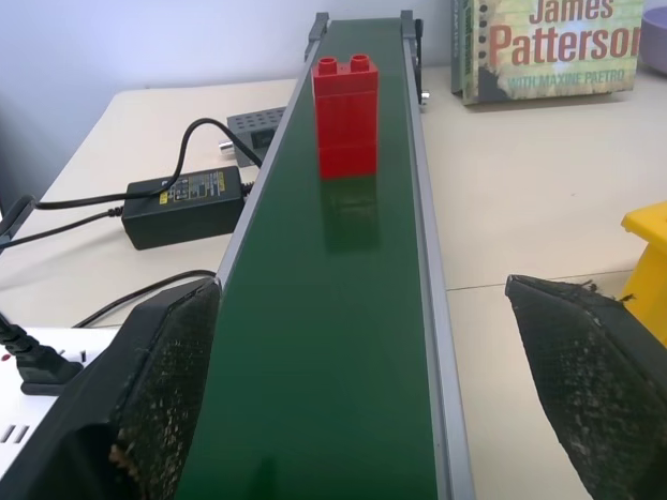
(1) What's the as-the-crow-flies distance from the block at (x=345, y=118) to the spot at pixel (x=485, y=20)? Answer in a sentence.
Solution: The block at (x=345, y=118) and the spot at pixel (x=485, y=20) are 30.0cm apart.
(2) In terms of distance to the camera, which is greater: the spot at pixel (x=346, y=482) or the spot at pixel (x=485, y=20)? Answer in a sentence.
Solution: Of the spot at pixel (x=346, y=482) and the spot at pixel (x=485, y=20), the more remote from the camera is the spot at pixel (x=485, y=20).
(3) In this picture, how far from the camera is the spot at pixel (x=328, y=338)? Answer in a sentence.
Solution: In this image, the depth of the spot at pixel (x=328, y=338) is roughly 15.2cm.
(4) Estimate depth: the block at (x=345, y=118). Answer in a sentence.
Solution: From the lens, the block at (x=345, y=118) is about 21.4cm away.
